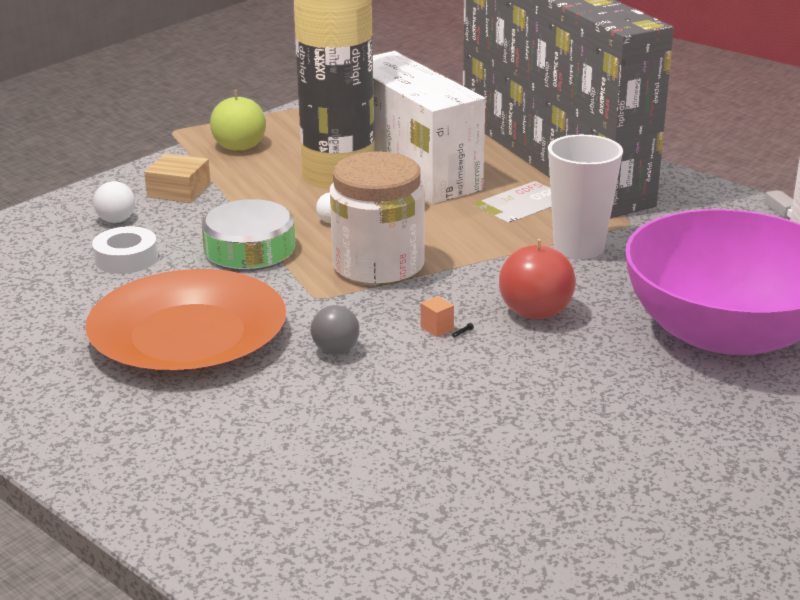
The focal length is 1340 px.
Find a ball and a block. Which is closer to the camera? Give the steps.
Ball: pixel (114, 202), depth ≈ 127.9 cm
Block: pixel (437, 316), depth ≈ 110.4 cm
Depths: 110.4 < 127.9
Closer: block
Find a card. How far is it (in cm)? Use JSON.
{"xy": [518, 202], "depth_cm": 133.4}
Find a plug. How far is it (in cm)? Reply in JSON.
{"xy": [779, 203], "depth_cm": 130.3}
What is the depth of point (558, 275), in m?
1.104
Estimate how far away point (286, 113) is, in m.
1.547
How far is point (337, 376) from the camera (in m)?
1.063
